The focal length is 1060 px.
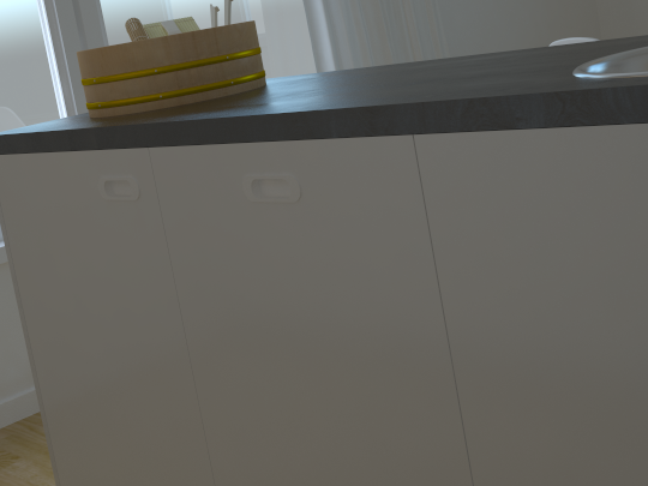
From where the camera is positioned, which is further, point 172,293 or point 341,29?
point 341,29

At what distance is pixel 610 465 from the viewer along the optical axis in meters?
1.26

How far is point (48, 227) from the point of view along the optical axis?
210 cm

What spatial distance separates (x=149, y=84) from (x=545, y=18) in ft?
11.8

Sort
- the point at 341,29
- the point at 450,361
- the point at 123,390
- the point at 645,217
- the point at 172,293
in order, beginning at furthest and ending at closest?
the point at 341,29, the point at 123,390, the point at 172,293, the point at 450,361, the point at 645,217

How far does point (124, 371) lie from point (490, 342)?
904mm

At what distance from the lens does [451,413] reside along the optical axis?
1427mm

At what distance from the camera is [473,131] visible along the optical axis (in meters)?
1.27

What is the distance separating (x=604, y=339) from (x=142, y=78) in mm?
1151

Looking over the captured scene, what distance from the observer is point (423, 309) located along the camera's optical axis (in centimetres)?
141

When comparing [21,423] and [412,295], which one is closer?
[412,295]

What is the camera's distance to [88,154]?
6.30ft

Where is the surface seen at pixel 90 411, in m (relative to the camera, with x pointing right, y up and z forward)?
(-0.46, -0.33, 2.17)

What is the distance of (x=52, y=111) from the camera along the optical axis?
354 centimetres

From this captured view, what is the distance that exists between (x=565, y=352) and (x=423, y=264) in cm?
22

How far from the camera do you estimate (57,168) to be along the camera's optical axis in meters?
2.02

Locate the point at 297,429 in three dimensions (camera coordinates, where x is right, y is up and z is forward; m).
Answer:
(-0.04, -0.28, 1.69)

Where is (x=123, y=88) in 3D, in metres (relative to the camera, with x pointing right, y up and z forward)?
(-0.39, 0.30, 2.06)

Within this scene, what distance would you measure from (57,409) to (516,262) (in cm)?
131

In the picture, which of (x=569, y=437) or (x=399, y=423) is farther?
(x=399, y=423)

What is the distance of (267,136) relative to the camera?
1.54 metres

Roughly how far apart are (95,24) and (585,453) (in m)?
2.74

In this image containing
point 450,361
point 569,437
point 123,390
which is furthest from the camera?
point 123,390
